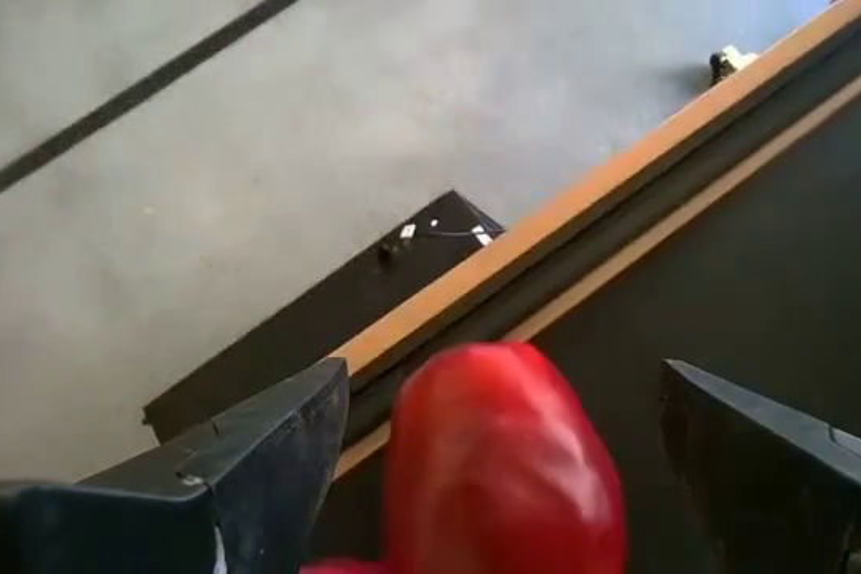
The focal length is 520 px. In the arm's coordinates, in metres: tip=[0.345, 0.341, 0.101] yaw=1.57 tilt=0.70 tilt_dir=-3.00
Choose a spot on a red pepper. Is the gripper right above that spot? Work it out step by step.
Red pepper: pixel (503, 485)
Going straight down, the gripper lands at: (511, 403)
Error right in the image ≈ -0.003 m
Error up in the image ≈ -0.021 m
Image right, in the arm's axes = (cos(yaw), sin(yaw)) = (cos(1.57), sin(1.57)) = (0.001, 1.000)
Image up, in the arm's axes = (-sin(yaw), cos(yaw)) = (-1.000, 0.001)
Move = error right × image right + error up × image up = -0.003 × (0.001, 1.000) + (-0.021) × (-1.000, 0.001) = (0.021, -0.003) m
Target = tip + move = (0.345, 0.341) + (0.021, -0.003) = (0.366, 0.338) m
Distance to move = √(0.021² + (-0.003)²) = 0.021 m
Lined up (within 0.02 m)? 0.021 ≥ 0.02, so no
